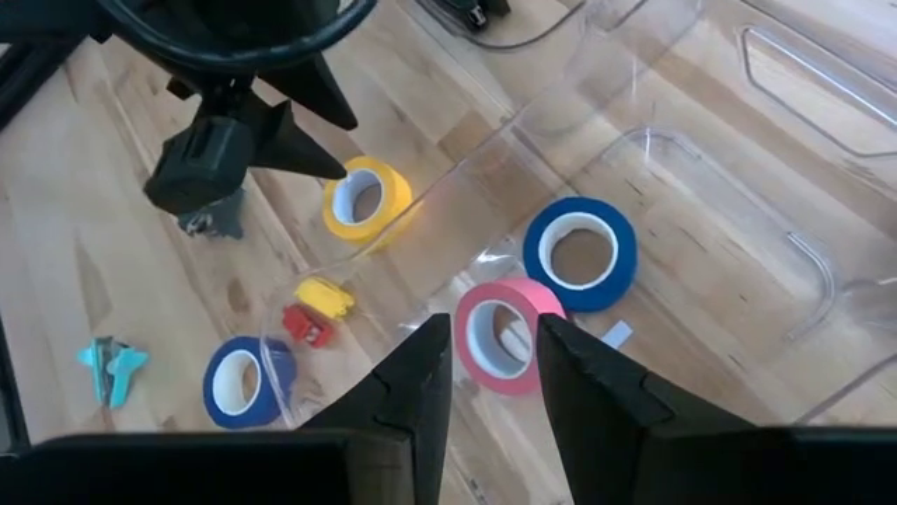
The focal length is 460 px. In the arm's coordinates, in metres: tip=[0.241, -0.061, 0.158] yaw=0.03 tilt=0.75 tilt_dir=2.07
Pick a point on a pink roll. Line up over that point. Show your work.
Pink roll: pixel (498, 330)
Spot straight below the gripper: (591, 367)
Error right in the image ≈ -0.044 m
Error up in the image ≈ 0.019 m
Image right, in the arm's axes = (cos(yaw), sin(yaw)) = (cos(0.03), sin(0.03)) = (1.000, 0.030)
Image up, in the arm's axes = (-sin(yaw), cos(yaw)) = (-0.030, 1.000)
Move = error right × image right + error up × image up = -0.044 × (1.000, 0.030) + 0.019 × (-0.030, 1.000) = (-0.045, 0.018) m
New position = tip + move = (0.241, -0.061) + (-0.045, 0.018) = (0.196, -0.043) m
Length of the move = √((-0.045)² + 0.018²) = 0.048 m
Lined up to begin with (within 0.02 m)? 0.048 ≥ 0.02, so no
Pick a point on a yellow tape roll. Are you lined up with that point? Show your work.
Yellow tape roll: pixel (366, 199)
Spot straight below the gripper: (591, 367)
Error right in the image ≈ -0.149 m
Error up in the image ≈ 0.123 m
Image right, in the arm's axes = (cos(yaw), sin(yaw)) = (cos(0.03), sin(0.03)) = (1.000, 0.030)
Image up, in the arm's axes = (-sin(yaw), cos(yaw)) = (-0.030, 1.000)
Move = error right × image right + error up × image up = -0.149 × (1.000, 0.030) + 0.123 × (-0.030, 1.000) = (-0.153, 0.119) m
New position = tip + move = (0.241, -0.061) + (-0.153, 0.119) = (0.088, 0.058) m
Length of the move = √((-0.153)² + 0.119²) = 0.194 m
Lined up (within 0.02 m)? 0.194 ≥ 0.02, so no
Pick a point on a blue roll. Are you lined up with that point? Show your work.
Blue roll: pixel (578, 253)
Spot straight below the gripper: (591, 367)
Error right in the image ≈ -0.002 m
Error up in the image ≈ 0.065 m
Image right, in the arm's axes = (cos(yaw), sin(yaw)) = (cos(0.03), sin(0.03)) = (1.000, 0.030)
Image up, in the arm's axes = (-sin(yaw), cos(yaw)) = (-0.030, 1.000)
Move = error right × image right + error up × image up = -0.002 × (1.000, 0.030) + 0.065 × (-0.030, 1.000) = (-0.004, 0.065) m
New position = tip + move = (0.241, -0.061) + (-0.004, 0.065) = (0.237, 0.004) m
Length of the move = √((-0.004)² + 0.065²) = 0.065 m
Lined up (within 0.02 m)? 0.065 ≥ 0.02, so no
